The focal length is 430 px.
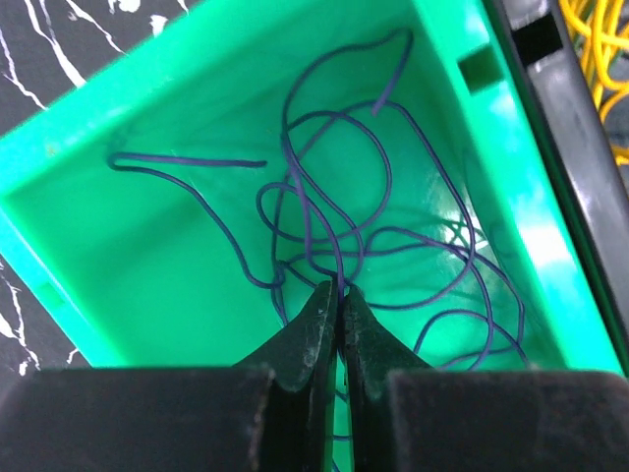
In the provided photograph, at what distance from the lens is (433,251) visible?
0.16 metres

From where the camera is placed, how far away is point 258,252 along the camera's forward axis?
0.18 meters

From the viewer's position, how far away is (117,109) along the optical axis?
8.9 cm

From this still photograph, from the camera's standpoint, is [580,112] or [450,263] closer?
[580,112]

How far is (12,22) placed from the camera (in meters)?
0.17

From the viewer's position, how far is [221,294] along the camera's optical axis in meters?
0.17

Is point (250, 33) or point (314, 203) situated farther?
point (314, 203)

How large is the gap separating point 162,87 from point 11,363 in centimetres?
22.9

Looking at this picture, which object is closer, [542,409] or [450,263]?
[542,409]

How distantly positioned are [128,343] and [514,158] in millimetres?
105

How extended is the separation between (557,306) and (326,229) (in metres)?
0.10

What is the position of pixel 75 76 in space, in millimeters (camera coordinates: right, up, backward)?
(-95, 63, -175)

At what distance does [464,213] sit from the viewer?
15.4 cm

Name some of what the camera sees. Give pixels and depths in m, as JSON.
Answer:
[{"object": "black bin", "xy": [586, 187], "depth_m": 0.074}]

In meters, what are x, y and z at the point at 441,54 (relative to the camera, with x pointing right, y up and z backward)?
(0.022, 0.032, -0.073)

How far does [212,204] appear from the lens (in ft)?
0.58

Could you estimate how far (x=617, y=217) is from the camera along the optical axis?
75 millimetres

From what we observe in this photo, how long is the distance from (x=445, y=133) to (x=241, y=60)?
8.2 centimetres
